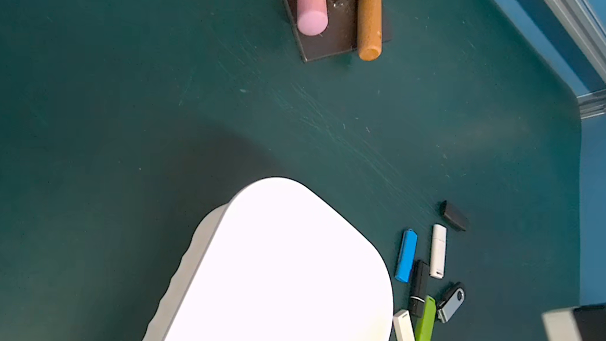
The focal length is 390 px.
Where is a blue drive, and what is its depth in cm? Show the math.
Position in the image: (408, 234)
Endpoints: (401, 280), (412, 229)
Apparent size = √((412 - 401)² + (280 - 229)²) = 52 px
Actual size ≈ 5.1 cm
Depth = focal length · actual size / apparent size = 390 · 5.1 / 52 = 38.2 cm
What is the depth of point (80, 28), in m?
0.244
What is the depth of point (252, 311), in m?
0.301
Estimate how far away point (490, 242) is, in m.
0.513
